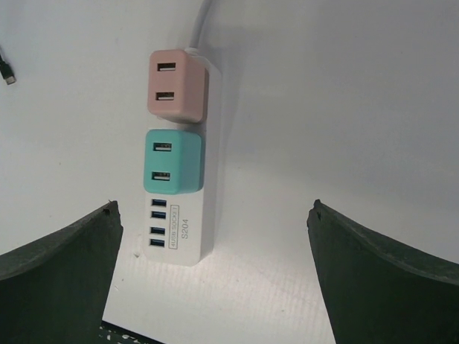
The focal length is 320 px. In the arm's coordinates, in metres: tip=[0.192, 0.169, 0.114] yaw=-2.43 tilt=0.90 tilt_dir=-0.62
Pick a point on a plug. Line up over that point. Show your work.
Plug: at (179, 76)
Where the gripper would land: (256, 189)
Gap right in the image: about -0.033 m
Gap up in the image: about 0.073 m
Image right, in the arm's axes = (cos(yaw), sin(yaw)) = (cos(-2.43), sin(-2.43)) = (-0.757, -0.653)
Image up, in the arm's axes = (-sin(yaw), cos(yaw)) = (0.653, -0.757)
Move = gap right * image right + gap up * image up = -0.033 * (-0.757, -0.653) + 0.073 * (0.653, -0.757) = (0.073, -0.034) m
New position = tip + move = (0.192, 0.169) + (0.073, -0.034) = (0.265, 0.135) m
Distance to move = sqrt(0.073^2 + (-0.034)^2) = 0.081 m
Lined up before the move (within 0.02 m)? 0.081 >= 0.02, so no
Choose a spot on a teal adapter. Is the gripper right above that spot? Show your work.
Teal adapter: at (172, 169)
Where the gripper would land: (256, 189)
Gap right in the image: about -0.037 m
Gap up in the image: about 0.018 m
Image right, in the arm's axes = (cos(yaw), sin(yaw)) = (cos(-2.43), sin(-2.43)) = (-0.757, -0.653)
Image up, in the arm's axes = (-sin(yaw), cos(yaw)) = (0.653, -0.757)
Move = gap right * image right + gap up * image up = -0.037 * (-0.757, -0.653) + 0.018 * (0.653, -0.757) = (0.040, 0.011) m
New position = tip + move = (0.192, 0.169) + (0.040, 0.011) = (0.232, 0.180) m
Distance to move = sqrt(0.040^2 + 0.011^2) = 0.041 m
Lined up (within 0.02 m)? 0.041 >= 0.02, so no
